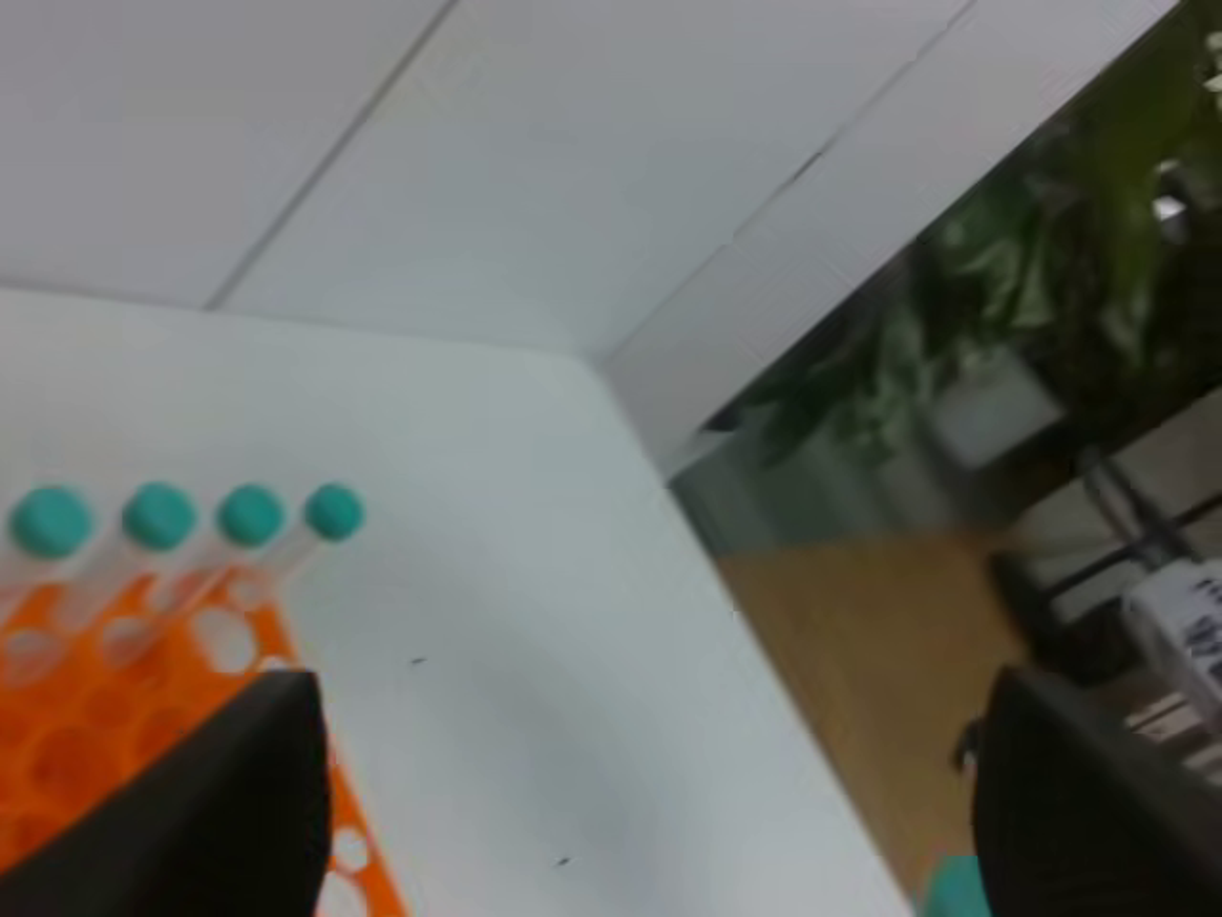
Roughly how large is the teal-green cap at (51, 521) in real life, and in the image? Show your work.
True size ≈ 2.1 cm
Edge pixels: (24, 549), (78, 495)
Apparent size = √((78 - 24)² + (549 - 495)²) = 76 px
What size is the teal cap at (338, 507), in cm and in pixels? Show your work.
True size ≈ 2.0 cm
Edge pixels: (315, 531), (354, 492)
Apparent size = √((354 - 315)² + (531 - 492)²) = 55 px
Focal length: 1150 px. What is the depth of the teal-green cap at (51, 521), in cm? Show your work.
Depth = focal length · true size / apparent size = 1150 · 2.1 / 76 = 31.8 cm
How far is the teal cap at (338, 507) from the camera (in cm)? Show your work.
Depth = focal length · true size / apparent size = 1150 · 2.0 / 55 = 41.8 cm
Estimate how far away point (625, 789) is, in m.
0.63
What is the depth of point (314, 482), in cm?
60.0
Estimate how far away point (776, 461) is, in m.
1.76
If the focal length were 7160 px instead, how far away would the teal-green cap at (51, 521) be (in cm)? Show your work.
Depth = focal length · true size / apparent size = 7160 · 2.1 / 76 = 197.8 cm
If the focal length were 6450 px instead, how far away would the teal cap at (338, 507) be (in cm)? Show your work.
Depth = focal length · true size / apparent size = 6450 · 2.0 / 55 = 234.5 cm
